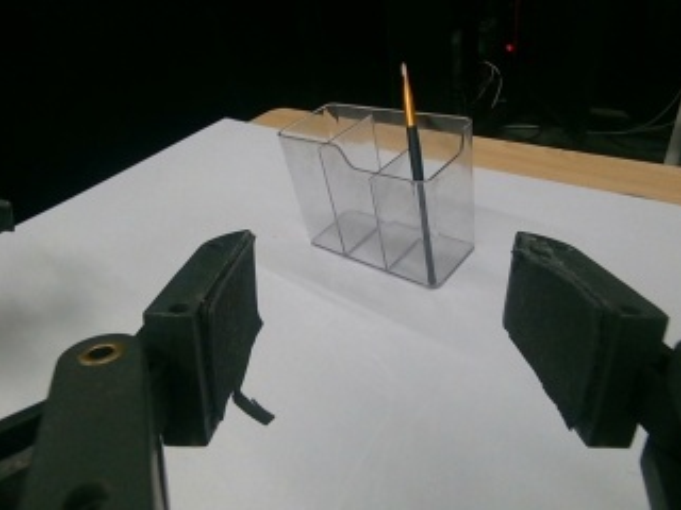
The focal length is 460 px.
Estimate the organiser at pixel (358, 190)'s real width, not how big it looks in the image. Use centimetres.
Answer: ~13.3 centimetres
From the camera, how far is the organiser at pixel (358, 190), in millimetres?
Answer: ~311 millimetres
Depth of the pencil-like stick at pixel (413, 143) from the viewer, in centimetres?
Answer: ~31.5 centimetres
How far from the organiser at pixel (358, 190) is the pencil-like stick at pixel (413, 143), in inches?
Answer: ~2.0 inches
